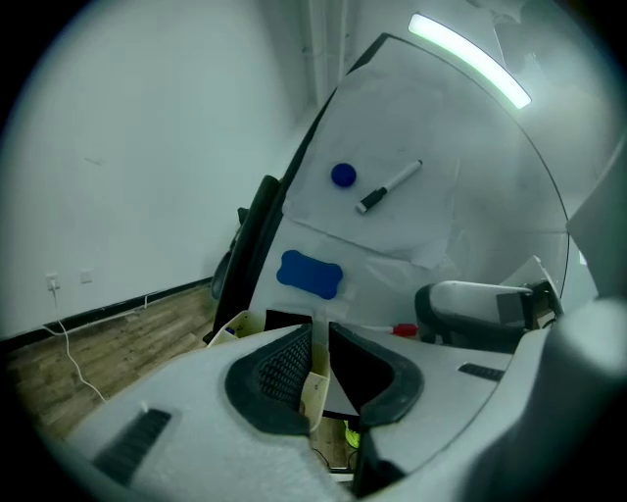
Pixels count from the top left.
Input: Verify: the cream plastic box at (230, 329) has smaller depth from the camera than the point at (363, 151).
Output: Yes.
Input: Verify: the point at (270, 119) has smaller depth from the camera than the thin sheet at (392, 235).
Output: No.
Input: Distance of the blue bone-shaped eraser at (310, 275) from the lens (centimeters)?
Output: 16.3 cm.
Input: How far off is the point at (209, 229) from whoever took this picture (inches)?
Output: 51.9 in.
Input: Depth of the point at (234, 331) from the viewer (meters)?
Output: 0.145 m.
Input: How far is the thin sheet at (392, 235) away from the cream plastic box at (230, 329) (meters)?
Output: 0.213 m.
